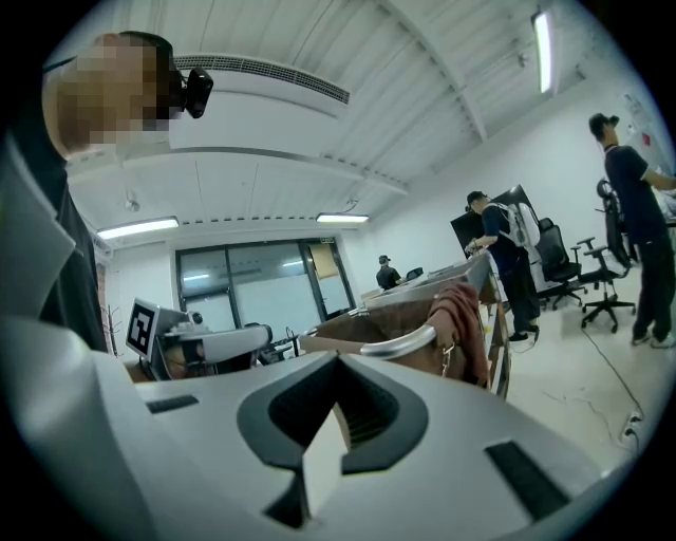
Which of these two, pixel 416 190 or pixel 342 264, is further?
pixel 342 264

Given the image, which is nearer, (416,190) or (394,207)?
(416,190)

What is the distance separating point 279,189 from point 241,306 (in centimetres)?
218.9

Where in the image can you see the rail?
(399, 343)

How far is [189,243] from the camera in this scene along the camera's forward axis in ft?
7.643

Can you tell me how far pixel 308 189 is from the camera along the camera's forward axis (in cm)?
251.5

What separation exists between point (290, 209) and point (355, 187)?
51.38 inches

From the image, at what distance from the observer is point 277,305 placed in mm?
3028

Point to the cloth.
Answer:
[465, 316]

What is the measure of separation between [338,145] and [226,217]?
7.243 feet

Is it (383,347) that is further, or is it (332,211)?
(332,211)

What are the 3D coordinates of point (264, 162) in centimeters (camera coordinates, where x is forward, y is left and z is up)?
(153.5, 83.5, 123.0)

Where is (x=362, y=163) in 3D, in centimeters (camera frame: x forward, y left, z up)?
(223.6, -40.3, 168.0)

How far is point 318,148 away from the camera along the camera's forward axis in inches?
57.18

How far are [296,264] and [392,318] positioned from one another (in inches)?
126.51

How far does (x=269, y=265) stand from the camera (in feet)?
10.503

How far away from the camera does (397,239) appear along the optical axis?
349.6cm

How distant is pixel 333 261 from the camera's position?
12.877 ft

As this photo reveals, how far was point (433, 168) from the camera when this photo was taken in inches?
104.42
